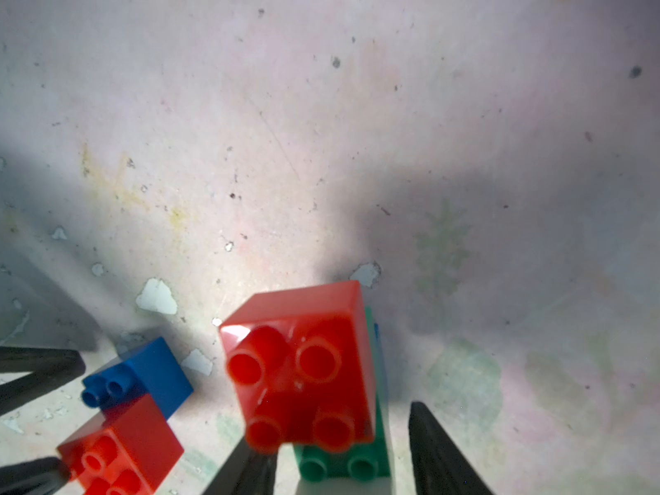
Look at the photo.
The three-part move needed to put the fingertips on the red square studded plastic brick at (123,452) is 82 mm left, 24 mm down and 0 mm forward.
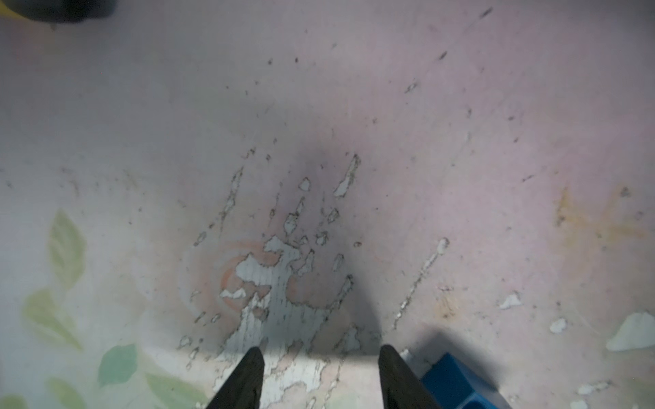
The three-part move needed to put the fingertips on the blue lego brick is 52 mm right, 6 mm down and 12 mm back.
